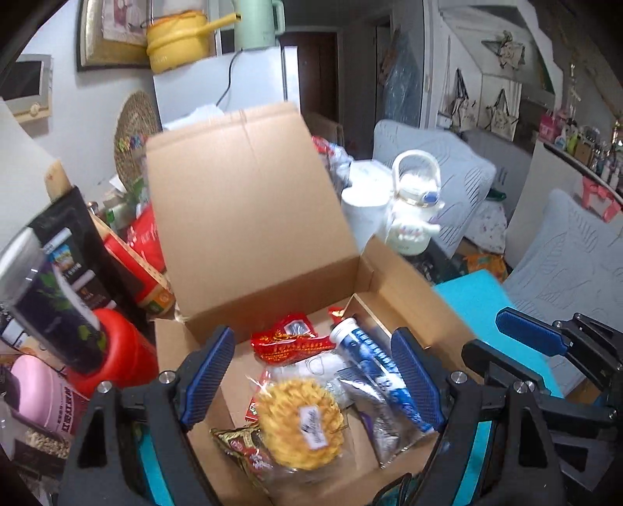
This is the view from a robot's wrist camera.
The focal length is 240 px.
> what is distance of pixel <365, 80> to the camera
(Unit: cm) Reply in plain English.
Pixel <365, 80> has a depth from the camera of 229 cm.
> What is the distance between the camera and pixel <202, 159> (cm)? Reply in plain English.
From where the picture was taken, pixel <202, 159> is about 26 cm away.
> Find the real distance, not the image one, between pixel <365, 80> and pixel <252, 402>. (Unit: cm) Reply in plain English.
As the crow flies, pixel <365, 80> to pixel <252, 402> is 328 cm.
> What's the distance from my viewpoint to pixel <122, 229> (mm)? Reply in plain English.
Relative to the camera, pixel <122, 229> sits at a depth of 416 mm.
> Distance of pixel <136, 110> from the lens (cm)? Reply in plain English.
In this image, the depth of pixel <136, 110> is roughly 32 cm.
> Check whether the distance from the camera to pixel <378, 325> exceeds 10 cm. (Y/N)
Y
